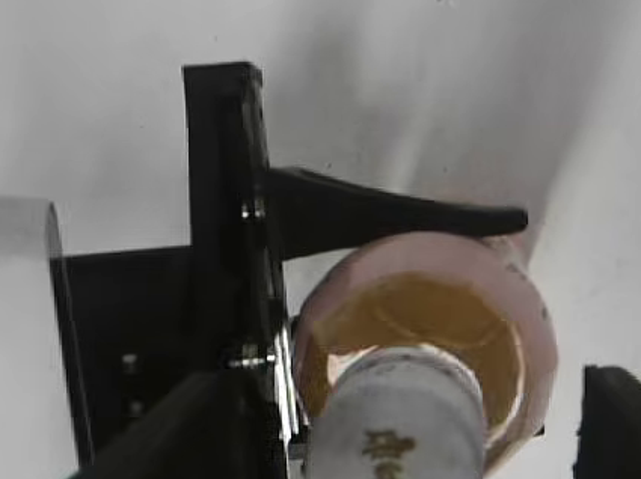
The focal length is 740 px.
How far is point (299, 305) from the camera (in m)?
0.340
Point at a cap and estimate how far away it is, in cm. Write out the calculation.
Position in the image: (395, 470)
Edges: (306, 452), (484, 452)
Size in the image = 484 − 306 = 178 px
Actual size ≈ 2.8 cm
Depth = focal length × actual size / size in the image = 740 × 2.8 / 178 = 11.6 cm
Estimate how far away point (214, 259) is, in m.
0.192
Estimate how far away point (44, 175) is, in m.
0.344
